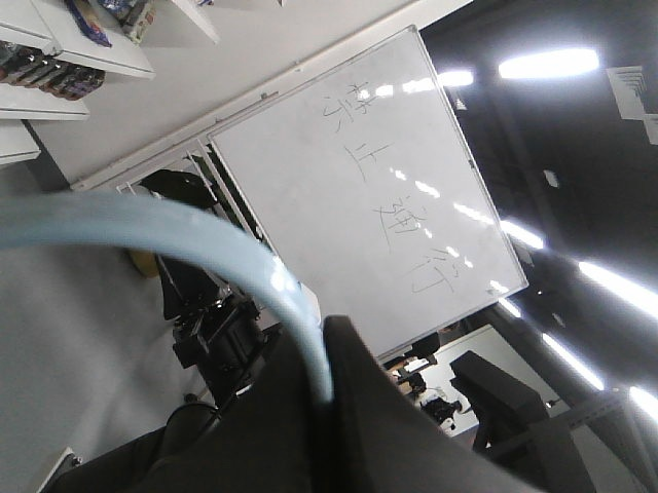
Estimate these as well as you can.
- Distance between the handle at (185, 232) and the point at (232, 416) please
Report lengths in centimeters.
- around 2.9 centimeters
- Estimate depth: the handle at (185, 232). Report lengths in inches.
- around 3.1 inches
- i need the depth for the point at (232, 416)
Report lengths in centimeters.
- around 7.7 centimeters
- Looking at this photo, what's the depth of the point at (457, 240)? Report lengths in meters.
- around 2.156 meters
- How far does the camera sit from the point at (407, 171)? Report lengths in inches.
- around 80.8 inches
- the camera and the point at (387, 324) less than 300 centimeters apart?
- yes
